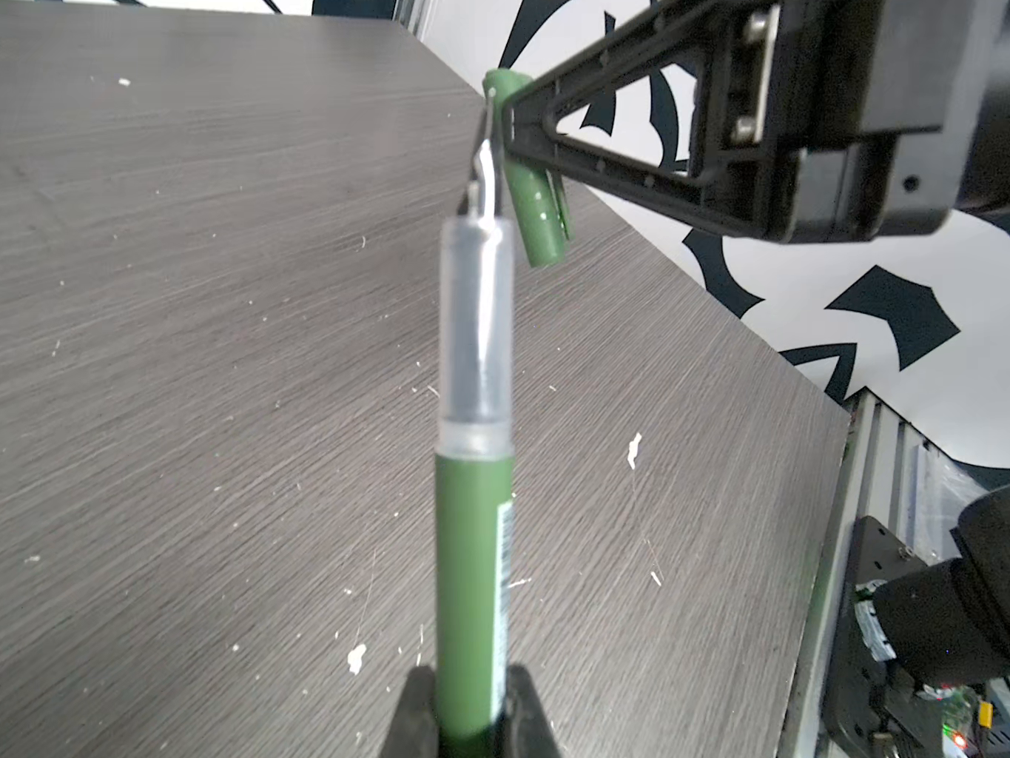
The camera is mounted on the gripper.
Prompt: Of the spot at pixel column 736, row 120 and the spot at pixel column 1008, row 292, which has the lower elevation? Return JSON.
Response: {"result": "spot at pixel column 1008, row 292"}

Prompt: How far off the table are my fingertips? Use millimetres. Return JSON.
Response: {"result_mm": 134}

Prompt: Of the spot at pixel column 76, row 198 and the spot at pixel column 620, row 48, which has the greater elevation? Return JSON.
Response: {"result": "spot at pixel column 620, row 48"}

